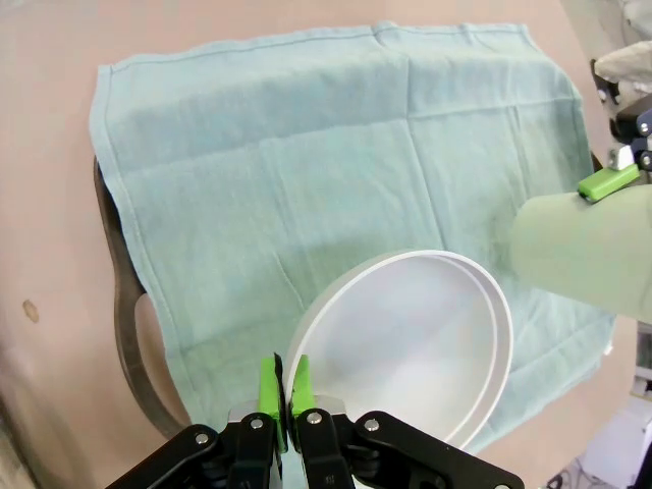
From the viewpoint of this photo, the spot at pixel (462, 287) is 16.2 centimetres away.
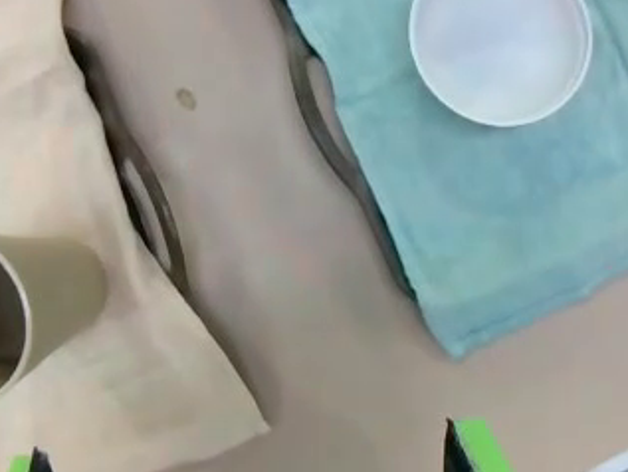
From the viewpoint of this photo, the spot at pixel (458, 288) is 45.1 centimetres away.
